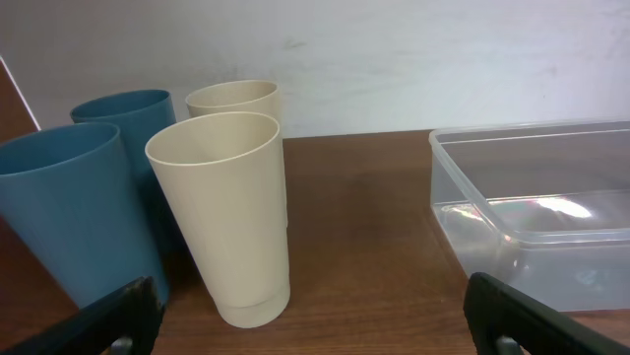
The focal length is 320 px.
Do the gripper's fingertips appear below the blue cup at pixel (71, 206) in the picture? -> Yes
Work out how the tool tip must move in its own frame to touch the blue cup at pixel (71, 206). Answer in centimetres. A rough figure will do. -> 16 cm to the left, 4 cm down, 11 cm forward
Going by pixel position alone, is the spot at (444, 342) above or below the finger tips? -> Below
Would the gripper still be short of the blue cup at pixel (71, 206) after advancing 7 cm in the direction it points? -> Yes
